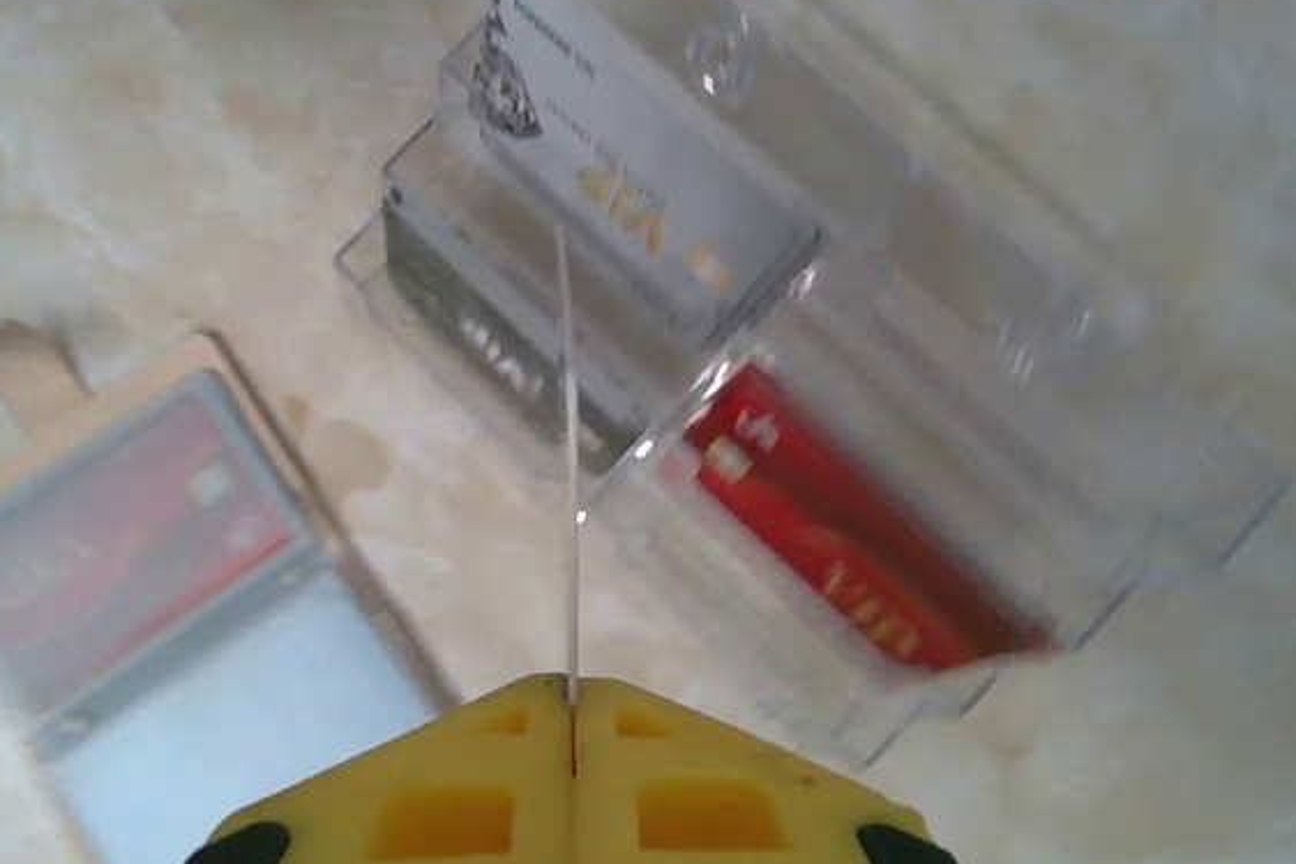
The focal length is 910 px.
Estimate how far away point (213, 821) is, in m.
0.247
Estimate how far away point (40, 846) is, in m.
0.251
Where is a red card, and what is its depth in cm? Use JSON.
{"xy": [139, 528], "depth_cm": 25.9}
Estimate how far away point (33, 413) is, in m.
0.271
